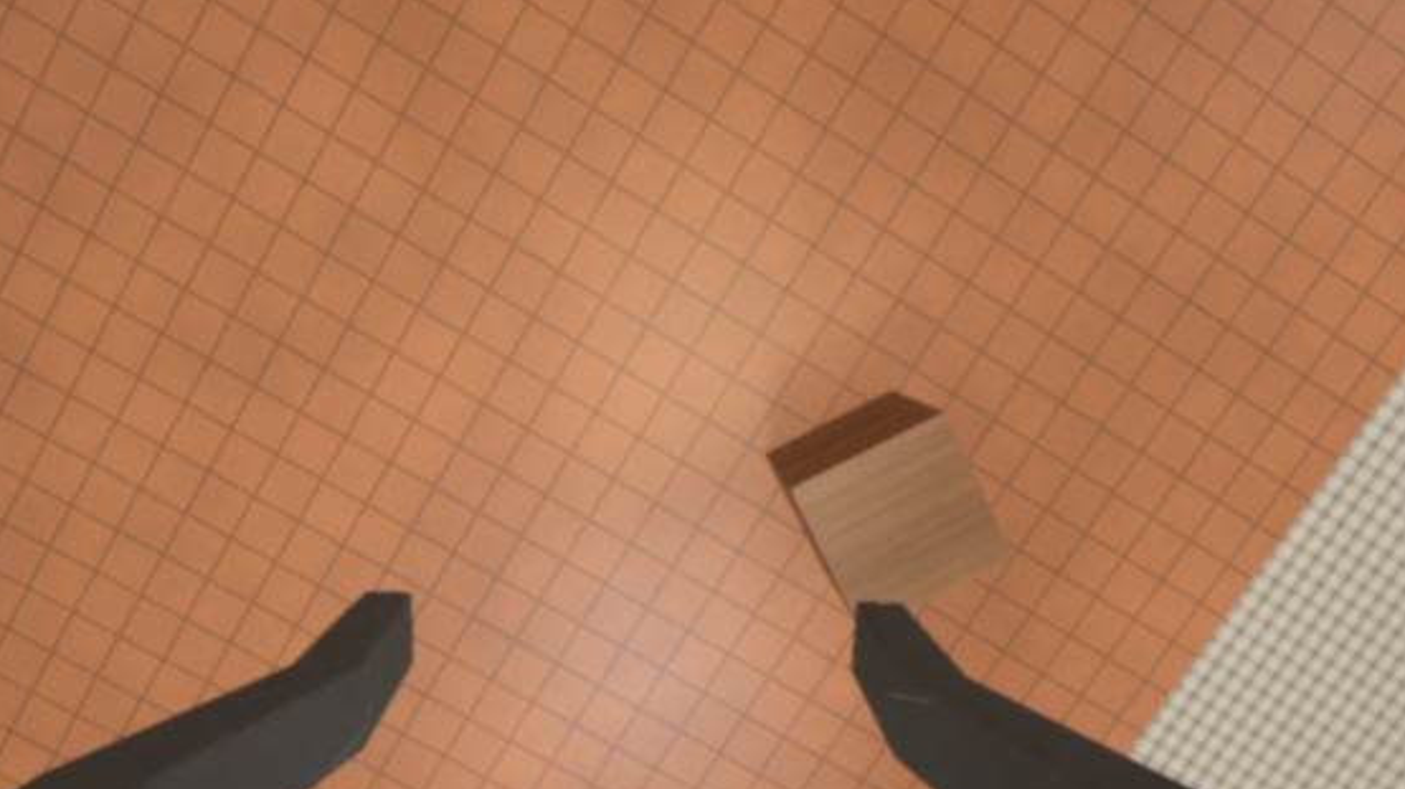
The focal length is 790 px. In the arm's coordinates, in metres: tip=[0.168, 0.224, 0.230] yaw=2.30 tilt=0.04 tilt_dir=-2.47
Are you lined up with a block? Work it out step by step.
Block: at (891, 503)
Going straight down, the gripper lands at: (639, 471)
Error right in the picture ≈ 0.079 m
Error up in the picture ≈ 0.004 m
Picture right, in the arm's axes = (cos(yaw), sin(yaw)) = (cos(2.30), sin(2.30)) = (-0.666, 0.746)
Picture up, in the arm's axes = (-sin(yaw), cos(yaw)) = (-0.746, -0.666)
Move = error right × picture right + error up × picture up = 0.079 × (-0.666, 0.746) + 0.004 × (-0.746, -0.666) = (-0.056, 0.056) m
New position = tip + move = (0.168, 0.224) + (-0.056, 0.056) = (0.112, 0.280) m
Length of the move = √((-0.056)² + 0.056²) = 0.079 m
Lined up (within 0.02 m)? 0.079 ≥ 0.02, so no
